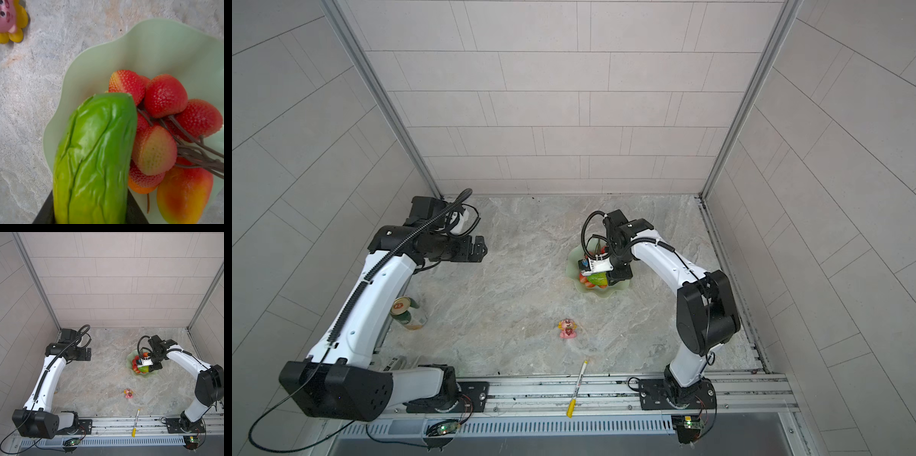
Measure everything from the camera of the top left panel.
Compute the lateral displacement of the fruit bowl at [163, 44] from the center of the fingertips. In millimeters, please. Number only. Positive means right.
+73

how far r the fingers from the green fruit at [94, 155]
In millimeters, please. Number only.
51

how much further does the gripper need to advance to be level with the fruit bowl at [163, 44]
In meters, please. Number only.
0.084

